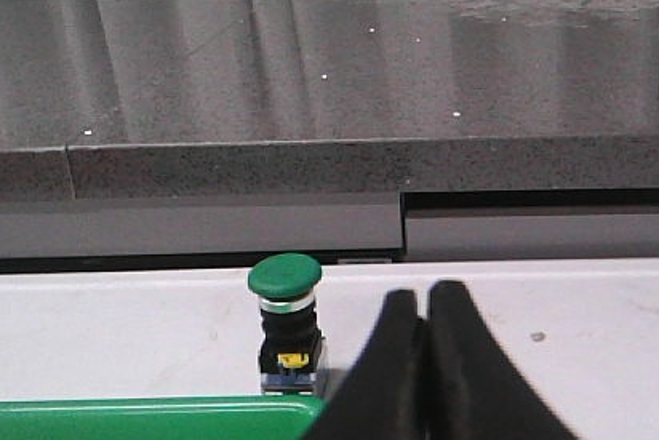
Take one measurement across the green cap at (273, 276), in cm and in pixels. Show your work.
Real span ≈ 3.8 cm
Opposite edges: (248, 276), (320, 276)
Span in the image = 320 - 248 = 72 px
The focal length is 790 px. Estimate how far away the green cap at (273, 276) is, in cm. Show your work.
Depth = focal length × real span / span in the image = 790 × 3.8 / 72 = 41.7 cm
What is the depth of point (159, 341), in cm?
49.3
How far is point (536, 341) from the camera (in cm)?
47.6
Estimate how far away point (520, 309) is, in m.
0.510
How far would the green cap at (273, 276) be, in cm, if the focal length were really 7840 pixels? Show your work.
Depth = focal length × real span / span in the image = 7840 × 3.8 / 72 = 413.8 cm
